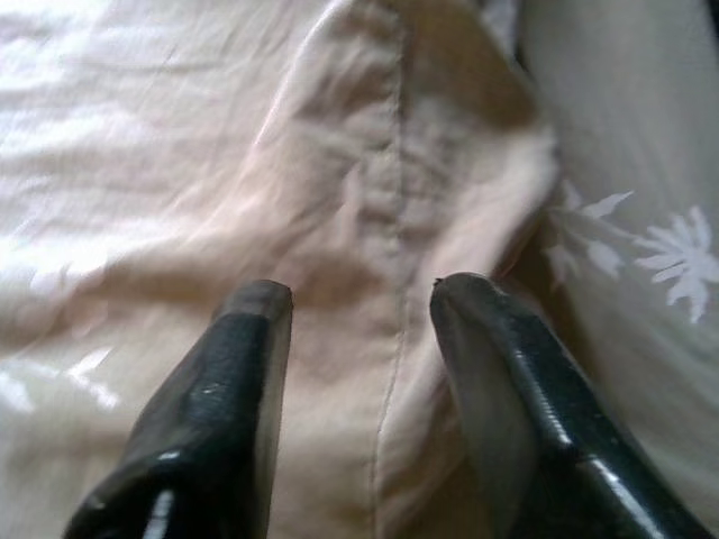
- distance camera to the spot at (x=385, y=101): 6.4 in
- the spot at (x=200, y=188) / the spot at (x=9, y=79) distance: 6.0 in
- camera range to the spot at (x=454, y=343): 3.7 in
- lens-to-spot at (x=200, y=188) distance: 6.3 in
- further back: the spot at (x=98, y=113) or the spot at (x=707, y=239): the spot at (x=707, y=239)
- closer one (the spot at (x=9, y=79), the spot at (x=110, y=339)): the spot at (x=110, y=339)
